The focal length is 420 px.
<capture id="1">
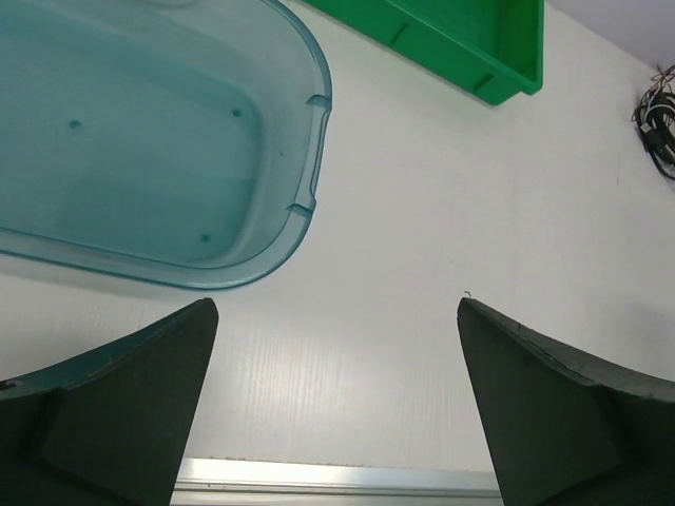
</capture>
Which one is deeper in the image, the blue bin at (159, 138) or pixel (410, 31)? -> Pixel (410, 31), I'd say.
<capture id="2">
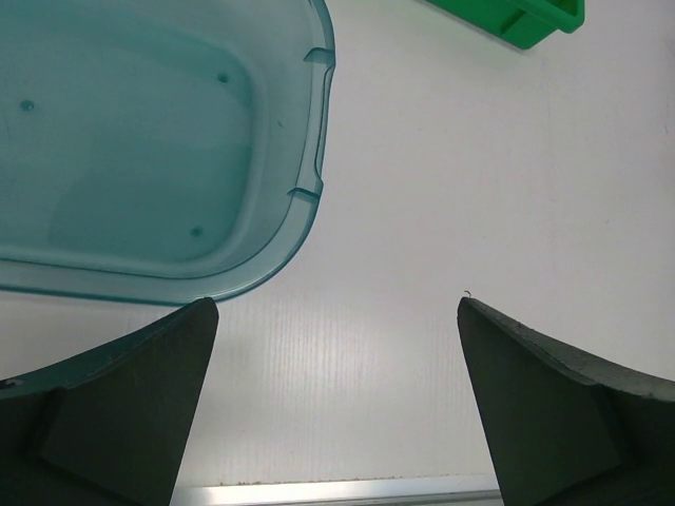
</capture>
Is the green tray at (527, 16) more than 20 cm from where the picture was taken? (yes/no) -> Yes
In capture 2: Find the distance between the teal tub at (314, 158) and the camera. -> 25.1 cm from the camera.
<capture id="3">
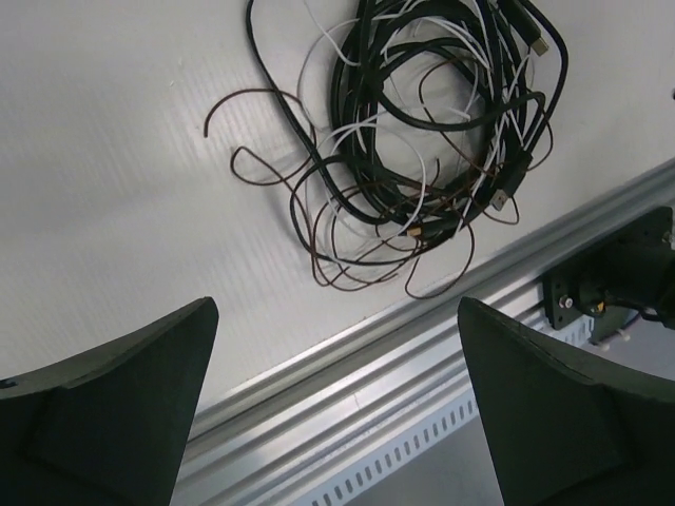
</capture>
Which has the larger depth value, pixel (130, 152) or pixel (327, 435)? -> It's pixel (327, 435).
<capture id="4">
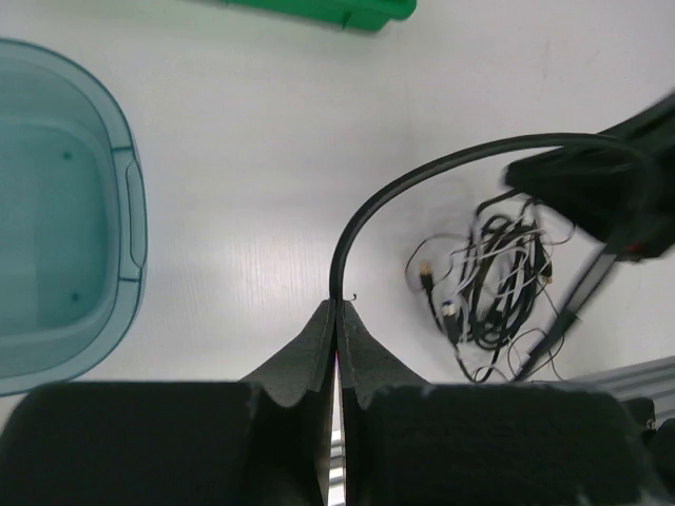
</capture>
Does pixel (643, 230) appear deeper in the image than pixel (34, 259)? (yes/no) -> No
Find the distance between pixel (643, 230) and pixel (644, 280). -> They're about 46.7 cm apart.
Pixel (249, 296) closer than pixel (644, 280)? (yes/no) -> Yes
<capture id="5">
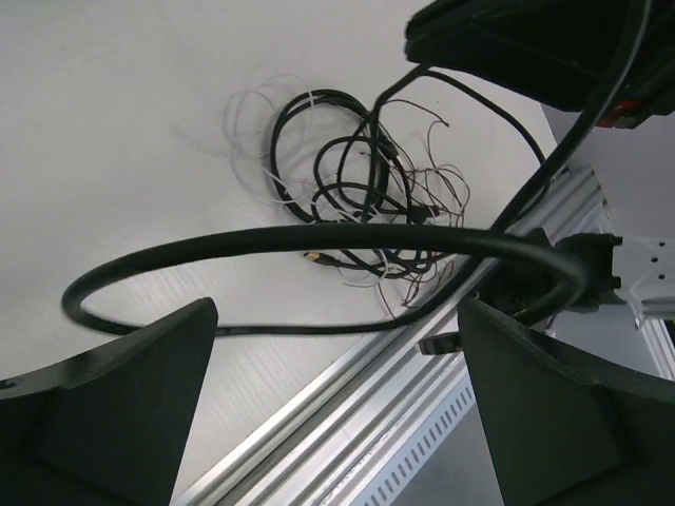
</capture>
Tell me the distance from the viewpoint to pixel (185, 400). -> The camera is 12.2 cm from pixel (185, 400).
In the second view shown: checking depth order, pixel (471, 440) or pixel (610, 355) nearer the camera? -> Pixel (471, 440) is closer to the camera.
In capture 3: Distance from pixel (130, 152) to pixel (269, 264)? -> About 11.0 cm.
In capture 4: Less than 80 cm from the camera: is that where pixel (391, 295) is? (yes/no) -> Yes
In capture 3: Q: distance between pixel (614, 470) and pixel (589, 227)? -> It comes to 43.4 cm.
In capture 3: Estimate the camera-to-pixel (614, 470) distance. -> It's 6.6 cm away.
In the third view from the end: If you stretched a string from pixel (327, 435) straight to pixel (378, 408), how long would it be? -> 5.1 cm or so.
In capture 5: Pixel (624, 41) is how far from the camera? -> About 14.6 cm from the camera.
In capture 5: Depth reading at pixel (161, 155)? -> About 36.1 cm.
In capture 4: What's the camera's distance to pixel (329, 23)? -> 45.4 cm or so.
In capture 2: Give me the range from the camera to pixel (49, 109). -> Pixel (49, 109) sits about 27.7 cm away.
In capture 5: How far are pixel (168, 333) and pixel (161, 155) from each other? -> Around 29.6 cm, point to point.
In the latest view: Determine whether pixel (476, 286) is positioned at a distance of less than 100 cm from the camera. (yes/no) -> Yes
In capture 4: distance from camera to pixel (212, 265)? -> Roughly 41.1 cm from the viewpoint.
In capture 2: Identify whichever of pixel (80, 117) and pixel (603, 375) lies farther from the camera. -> Pixel (80, 117), it's more distant.
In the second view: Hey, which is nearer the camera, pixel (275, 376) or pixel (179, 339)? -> Pixel (179, 339), by the look of it.
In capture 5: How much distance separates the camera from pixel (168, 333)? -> About 11.0 cm.
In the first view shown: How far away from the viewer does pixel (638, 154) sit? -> I'd say 67.0 cm.
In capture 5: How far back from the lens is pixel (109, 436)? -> About 8.2 cm.
